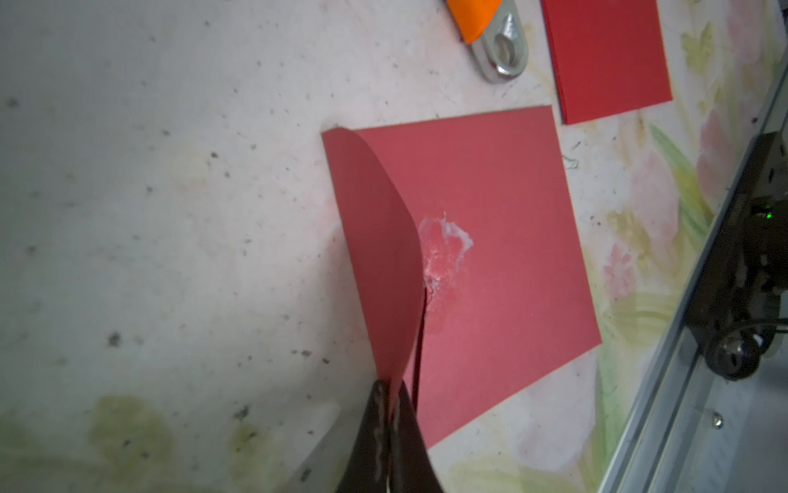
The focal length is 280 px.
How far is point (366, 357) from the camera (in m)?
0.096
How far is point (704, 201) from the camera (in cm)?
20.3
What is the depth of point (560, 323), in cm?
13.7
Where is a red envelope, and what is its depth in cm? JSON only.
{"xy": [452, 192], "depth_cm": 11.0}
